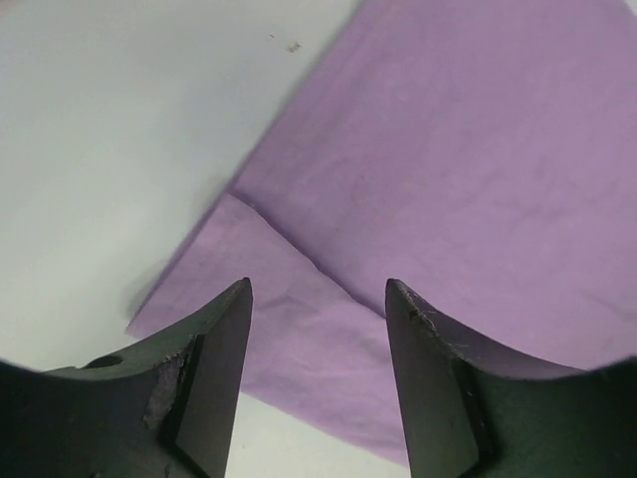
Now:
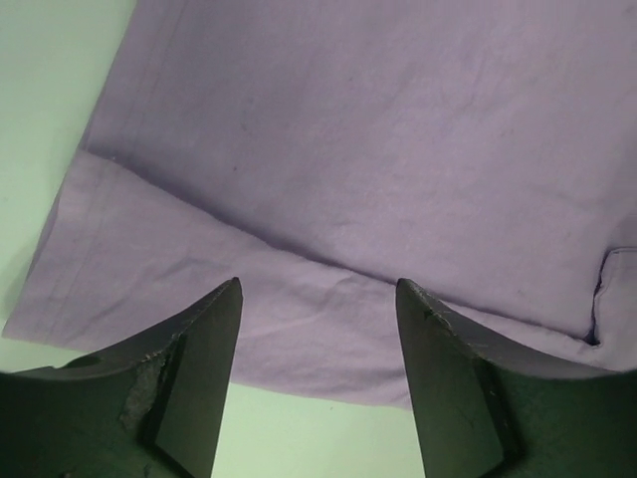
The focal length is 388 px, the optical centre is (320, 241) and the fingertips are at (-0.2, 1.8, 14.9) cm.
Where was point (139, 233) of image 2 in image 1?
[253, 268]
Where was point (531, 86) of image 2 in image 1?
[591, 204]
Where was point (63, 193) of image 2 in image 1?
[204, 225]
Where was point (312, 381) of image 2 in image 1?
[361, 431]
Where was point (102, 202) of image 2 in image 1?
[231, 237]
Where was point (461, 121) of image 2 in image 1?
[527, 224]
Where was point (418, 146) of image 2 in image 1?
[488, 238]
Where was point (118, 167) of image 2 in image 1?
[253, 211]
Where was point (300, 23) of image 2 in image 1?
[412, 125]
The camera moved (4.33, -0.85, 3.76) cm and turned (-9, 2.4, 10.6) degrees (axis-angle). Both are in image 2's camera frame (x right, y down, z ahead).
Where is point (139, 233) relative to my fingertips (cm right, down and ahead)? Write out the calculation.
In image 1: (253, 268)
Lens distortion: small
With the camera's turn undone = (253, 268) rotated by (9, -2.4, -10.6) degrees = (237, 221)
Shift in x = 237 − 139 = 98 px
Pixels from centre = 237 − 320 = -83 px
Depth = (focal length × move right − pixels from centre × move ahead) ÷ shift = (388 × 4.33 − (-83) × 3.76) ÷ 98 = (1680.04 − (-312.08)) ÷ 98 = 1992.12 ÷ 98 = 20.3 cm
Right of the camera = (x − centre x) × depth ÷ focal length = (139 − 320) × 20.3 ÷ 388 = -9.5 cm
Down from the camera = (y − centre y) × depth ÷ focal length = (233 − 241) × 20.3 ÷ 388 = -0.4 cm
From the fingertips = (right, down, depth) − fingertips = (-9.5, -0.4, 20.3) − (-0.2, 1.8, 14.9) = (-9.3, -2.2, 5.4) cm
Is that point where the fingertips would close? no
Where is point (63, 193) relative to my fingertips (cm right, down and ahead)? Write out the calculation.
In image 1: (204, 225)
Lens distortion: small
With the camera's turn undone = (204, 225) rotated by (9, -2.4, -10.6) degrees = (178, 187)
Shift in x = 178 − 63 = 115 px
Pixels from centre = 178 − 320 = -142 px
Depth = (focal length × move right − pixels from centre × move ahead) ÷ shift = (388 × 4.33 − (-142) × 3.76) ÷ 115 = (1680.04 − (-533.92)) ÷ 115 = 2213.96 ÷ 115 = 19.3 cm
Right of the camera ≈ -13.0 cm
Down from the camera ≈ -2.4 cm
From the fingertips = (right, down, depth) − fingertips = (-13.0, -2.4, 19.3) − (-0.2, 1.8, 14.9) = (-12.8, -4.2, 4.4) cm
Is that point where the fingertips would close? no
